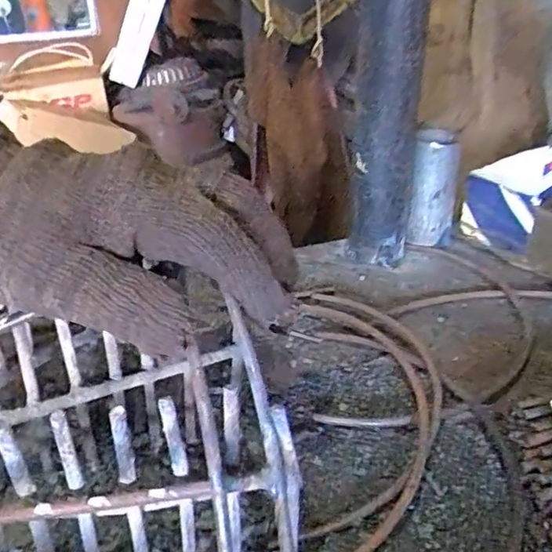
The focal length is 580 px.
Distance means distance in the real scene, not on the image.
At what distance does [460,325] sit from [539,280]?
9.2 cm

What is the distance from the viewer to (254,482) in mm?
213

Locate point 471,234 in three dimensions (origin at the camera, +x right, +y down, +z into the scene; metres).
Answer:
(0.172, -0.036, 0.513)

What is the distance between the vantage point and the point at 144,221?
0.786 feet

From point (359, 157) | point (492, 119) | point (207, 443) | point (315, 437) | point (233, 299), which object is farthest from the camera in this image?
point (492, 119)

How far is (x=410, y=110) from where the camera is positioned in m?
0.425

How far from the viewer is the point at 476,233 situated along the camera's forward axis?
0.510 metres

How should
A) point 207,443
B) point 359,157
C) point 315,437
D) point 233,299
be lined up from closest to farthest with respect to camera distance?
point 207,443, point 233,299, point 315,437, point 359,157

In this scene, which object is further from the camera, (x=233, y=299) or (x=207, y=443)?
(x=233, y=299)

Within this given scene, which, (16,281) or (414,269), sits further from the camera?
(414,269)

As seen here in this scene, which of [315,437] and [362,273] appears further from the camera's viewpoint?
[362,273]

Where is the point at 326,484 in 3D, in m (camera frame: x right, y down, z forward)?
(0.026, 0.108, 0.304)

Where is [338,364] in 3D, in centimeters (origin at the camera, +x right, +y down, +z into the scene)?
(4.1, 5.9, 38.6)

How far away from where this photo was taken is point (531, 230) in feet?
1.513

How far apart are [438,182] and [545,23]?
1.780 ft

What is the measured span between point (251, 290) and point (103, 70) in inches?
47.37

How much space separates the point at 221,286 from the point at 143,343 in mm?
40

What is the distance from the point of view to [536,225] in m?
0.459

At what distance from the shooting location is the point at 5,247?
0.229 metres

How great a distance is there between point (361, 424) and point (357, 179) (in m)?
0.214

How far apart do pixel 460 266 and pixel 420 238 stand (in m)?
0.043

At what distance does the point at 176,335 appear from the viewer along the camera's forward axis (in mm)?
222

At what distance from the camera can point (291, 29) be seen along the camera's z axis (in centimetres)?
102.4
